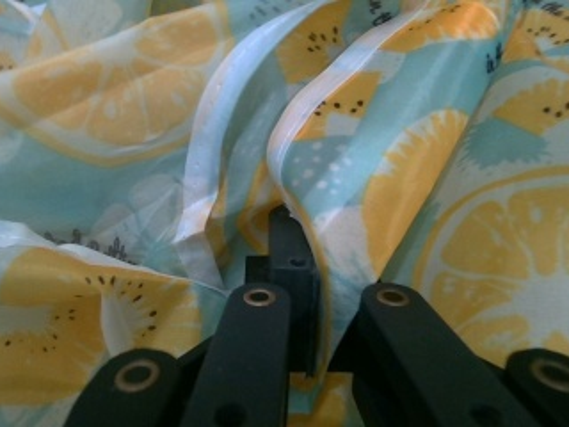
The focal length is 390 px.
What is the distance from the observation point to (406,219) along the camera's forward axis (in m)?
0.091

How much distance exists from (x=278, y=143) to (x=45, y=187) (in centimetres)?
8.2

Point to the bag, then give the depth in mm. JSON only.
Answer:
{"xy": [107, 134], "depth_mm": 128}

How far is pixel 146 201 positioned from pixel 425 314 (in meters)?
0.094

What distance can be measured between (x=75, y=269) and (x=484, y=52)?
11.8 cm

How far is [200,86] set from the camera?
0.134m

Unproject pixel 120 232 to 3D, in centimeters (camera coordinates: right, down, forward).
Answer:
(-5.4, 0.6, 12.4)

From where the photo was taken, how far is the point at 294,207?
9.3cm

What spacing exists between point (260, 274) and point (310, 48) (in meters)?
0.073

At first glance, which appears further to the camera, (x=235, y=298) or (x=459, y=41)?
(x=459, y=41)

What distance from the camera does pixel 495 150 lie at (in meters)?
0.107

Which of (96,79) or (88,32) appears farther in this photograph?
(88,32)

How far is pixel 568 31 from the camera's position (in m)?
0.117

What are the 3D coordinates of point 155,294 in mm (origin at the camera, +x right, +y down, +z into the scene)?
(-33, 20, 95)

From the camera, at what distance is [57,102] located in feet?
0.413

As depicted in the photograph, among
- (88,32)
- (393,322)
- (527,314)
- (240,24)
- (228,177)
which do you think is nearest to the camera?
(393,322)

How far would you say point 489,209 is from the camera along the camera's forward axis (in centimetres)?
10.0

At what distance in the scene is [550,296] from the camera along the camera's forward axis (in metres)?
0.090
